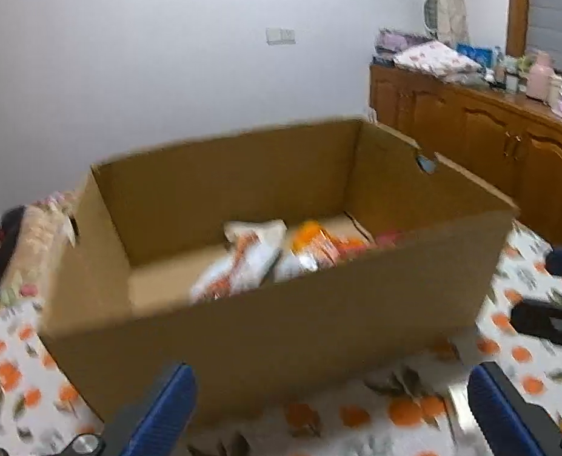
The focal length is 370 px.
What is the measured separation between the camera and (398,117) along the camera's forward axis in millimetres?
2080

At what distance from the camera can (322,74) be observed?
2.148 metres

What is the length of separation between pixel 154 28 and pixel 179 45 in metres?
0.172

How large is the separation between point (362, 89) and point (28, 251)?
2114 mm

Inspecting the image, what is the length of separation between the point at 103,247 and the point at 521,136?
1.528 metres

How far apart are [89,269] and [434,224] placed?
0.291 meters

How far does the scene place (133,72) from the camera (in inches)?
69.52

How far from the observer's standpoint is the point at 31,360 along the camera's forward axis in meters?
0.288

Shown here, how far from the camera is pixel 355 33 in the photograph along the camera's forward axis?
6.759 ft

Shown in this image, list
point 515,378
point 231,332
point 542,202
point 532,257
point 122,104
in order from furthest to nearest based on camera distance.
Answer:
point 122,104 → point 542,202 → point 532,257 → point 515,378 → point 231,332

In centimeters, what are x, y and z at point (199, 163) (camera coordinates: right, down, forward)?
(-8.5, -6.7, 38.0)

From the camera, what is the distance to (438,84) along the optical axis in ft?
5.467

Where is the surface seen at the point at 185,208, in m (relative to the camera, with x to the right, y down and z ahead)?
(-0.103, -0.022, 0.396)

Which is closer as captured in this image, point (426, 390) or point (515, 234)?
point (426, 390)

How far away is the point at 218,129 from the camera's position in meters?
2.106

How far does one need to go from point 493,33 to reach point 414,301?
2084 mm

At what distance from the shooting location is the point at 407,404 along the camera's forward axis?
235 millimetres

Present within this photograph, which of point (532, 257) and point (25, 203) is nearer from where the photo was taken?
point (532, 257)

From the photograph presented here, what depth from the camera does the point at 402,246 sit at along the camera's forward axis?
19.6cm

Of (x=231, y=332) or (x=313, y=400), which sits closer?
(x=231, y=332)

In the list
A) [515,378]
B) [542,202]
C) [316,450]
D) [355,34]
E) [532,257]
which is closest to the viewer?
[316,450]

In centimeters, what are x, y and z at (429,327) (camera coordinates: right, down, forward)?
(11.1, 7.4, 25.7)

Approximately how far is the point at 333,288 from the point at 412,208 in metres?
0.184
